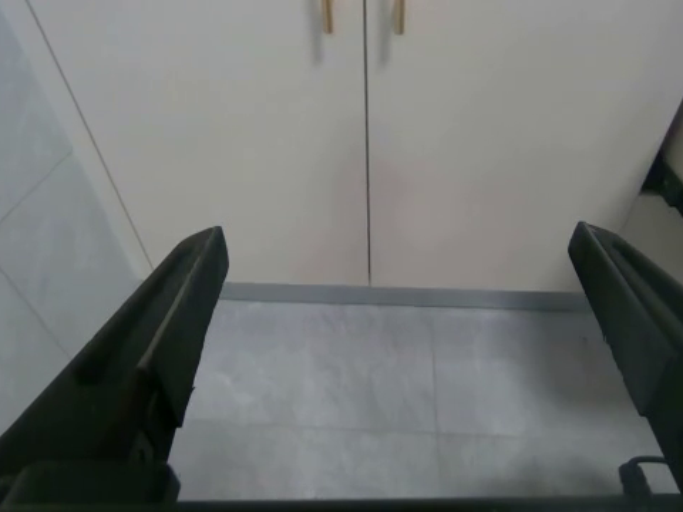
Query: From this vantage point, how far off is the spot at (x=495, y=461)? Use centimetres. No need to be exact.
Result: 77 centimetres
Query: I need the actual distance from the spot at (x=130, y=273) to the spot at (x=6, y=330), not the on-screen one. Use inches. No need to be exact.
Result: 11 inches
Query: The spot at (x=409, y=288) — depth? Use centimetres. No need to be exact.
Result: 92 centimetres
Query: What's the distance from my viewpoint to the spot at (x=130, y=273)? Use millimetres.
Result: 926 millimetres
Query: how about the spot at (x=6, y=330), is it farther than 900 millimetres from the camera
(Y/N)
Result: N
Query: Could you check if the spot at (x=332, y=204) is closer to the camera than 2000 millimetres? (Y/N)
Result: Y
